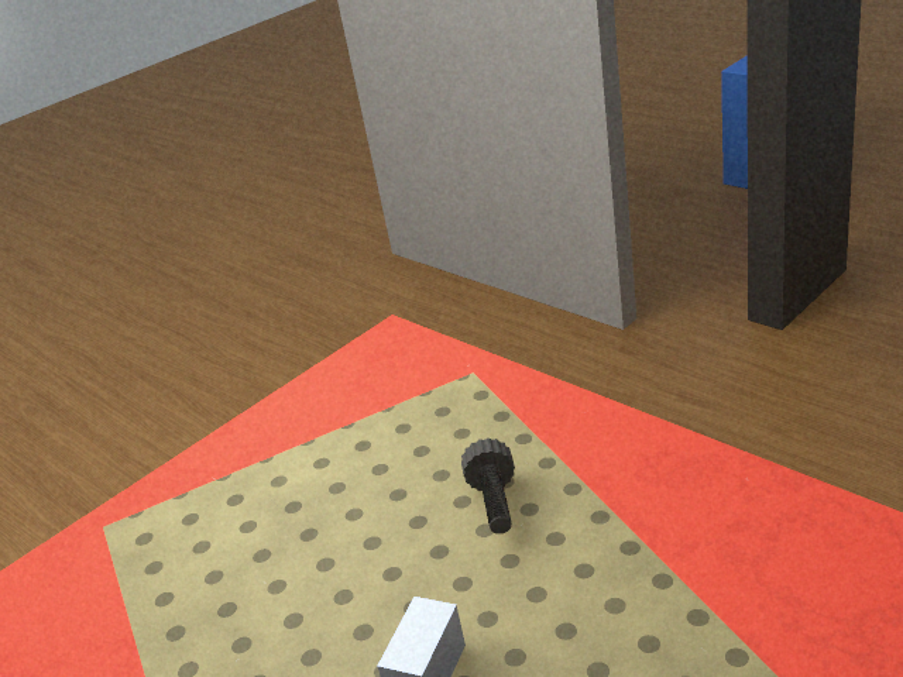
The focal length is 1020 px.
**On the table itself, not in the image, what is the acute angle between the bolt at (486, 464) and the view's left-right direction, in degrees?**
~84 deg.

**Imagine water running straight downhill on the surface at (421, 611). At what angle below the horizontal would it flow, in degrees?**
~0 deg.

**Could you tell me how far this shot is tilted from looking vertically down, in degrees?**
~58 deg.

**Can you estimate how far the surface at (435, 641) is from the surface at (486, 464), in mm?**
~214 millimetres.

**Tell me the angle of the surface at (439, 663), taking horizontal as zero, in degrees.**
~90 deg.

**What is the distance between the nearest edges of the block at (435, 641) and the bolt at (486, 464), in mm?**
~106 millimetres.

